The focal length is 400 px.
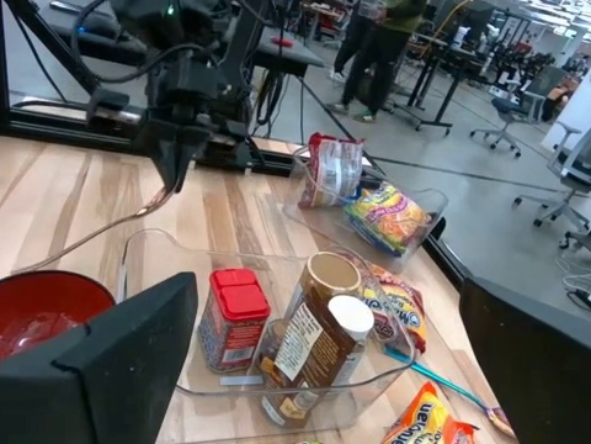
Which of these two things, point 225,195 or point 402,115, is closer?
point 225,195

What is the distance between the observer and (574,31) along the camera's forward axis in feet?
14.947

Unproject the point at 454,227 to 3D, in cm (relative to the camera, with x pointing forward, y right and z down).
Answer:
(300.4, 119.9, 4.2)

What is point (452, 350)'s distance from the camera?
538 millimetres

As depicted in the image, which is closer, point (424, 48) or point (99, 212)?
point (99, 212)

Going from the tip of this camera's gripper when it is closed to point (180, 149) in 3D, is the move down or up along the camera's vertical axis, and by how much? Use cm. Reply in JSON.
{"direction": "up", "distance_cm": 10.3}

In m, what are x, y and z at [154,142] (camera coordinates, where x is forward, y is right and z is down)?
(0.459, -0.162, -0.091)

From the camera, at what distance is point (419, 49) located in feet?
16.718

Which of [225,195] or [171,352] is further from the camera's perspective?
[225,195]

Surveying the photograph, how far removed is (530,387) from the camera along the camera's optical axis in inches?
3.15

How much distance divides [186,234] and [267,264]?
0.125 m

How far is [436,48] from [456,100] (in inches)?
35.72

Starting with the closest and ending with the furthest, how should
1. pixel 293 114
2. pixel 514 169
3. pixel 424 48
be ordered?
1. pixel 293 114
2. pixel 514 169
3. pixel 424 48

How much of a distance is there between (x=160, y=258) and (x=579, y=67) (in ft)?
18.726

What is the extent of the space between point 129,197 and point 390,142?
3907mm

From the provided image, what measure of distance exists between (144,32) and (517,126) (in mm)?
5971

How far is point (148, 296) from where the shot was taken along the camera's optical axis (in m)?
0.087

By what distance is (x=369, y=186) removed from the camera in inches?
32.50

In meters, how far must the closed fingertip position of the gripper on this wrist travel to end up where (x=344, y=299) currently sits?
0.282

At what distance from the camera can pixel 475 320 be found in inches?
3.89

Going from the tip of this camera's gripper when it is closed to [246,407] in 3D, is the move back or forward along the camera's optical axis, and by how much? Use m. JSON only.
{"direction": "forward", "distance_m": 0.272}

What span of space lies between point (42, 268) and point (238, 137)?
27.6 cm

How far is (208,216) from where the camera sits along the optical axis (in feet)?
2.066

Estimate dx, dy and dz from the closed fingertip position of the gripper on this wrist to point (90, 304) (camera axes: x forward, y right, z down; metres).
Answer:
(0.254, -0.197, 0.056)

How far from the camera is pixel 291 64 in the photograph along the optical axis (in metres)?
1.264

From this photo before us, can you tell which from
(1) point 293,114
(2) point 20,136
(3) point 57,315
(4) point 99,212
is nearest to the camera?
(3) point 57,315

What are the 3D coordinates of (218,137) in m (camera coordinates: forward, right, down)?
(0.519, -0.100, -0.109)
